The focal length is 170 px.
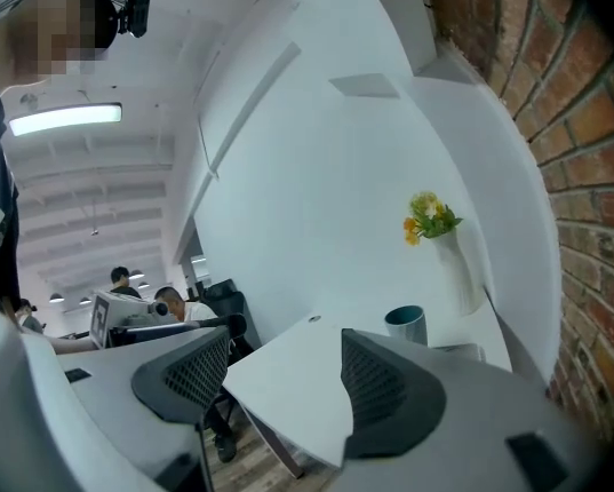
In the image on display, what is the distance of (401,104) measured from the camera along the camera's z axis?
0.468 m

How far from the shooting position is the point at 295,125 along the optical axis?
76.5cm

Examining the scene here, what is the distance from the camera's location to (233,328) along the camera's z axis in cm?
16.3

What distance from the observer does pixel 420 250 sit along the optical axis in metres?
0.517

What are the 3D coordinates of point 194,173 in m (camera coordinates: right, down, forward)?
(-1.276, -0.842, 1.644)

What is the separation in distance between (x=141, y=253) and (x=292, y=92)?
5544 mm

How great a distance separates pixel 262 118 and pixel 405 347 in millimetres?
1220

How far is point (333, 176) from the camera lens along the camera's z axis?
0.710 meters

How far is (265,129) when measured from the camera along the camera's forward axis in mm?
900

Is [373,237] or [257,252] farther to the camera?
[257,252]

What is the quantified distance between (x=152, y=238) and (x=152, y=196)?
5.474 ft

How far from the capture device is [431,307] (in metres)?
0.498

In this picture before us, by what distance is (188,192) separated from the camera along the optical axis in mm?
1906

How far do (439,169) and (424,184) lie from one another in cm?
6.7

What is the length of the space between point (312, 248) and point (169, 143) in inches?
119.31

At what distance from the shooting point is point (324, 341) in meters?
0.609

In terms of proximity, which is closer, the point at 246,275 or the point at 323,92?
the point at 323,92

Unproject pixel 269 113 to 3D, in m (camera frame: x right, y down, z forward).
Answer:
(-0.207, -0.789, 0.857)

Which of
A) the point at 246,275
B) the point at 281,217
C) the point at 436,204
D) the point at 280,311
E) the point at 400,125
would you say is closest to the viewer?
the point at 436,204

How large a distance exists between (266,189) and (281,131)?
34.8cm

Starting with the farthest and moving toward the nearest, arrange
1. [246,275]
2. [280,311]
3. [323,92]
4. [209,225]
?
[209,225]
[246,275]
[280,311]
[323,92]

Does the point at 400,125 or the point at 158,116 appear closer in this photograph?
the point at 400,125

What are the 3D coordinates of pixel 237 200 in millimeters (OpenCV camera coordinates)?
(-538, -353, 1244)
